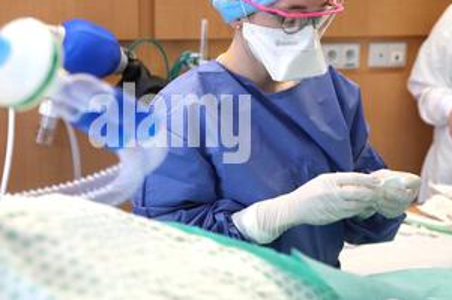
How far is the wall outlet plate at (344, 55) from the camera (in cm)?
273.5
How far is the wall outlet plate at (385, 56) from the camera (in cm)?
286.5
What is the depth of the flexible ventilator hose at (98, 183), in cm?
93.3
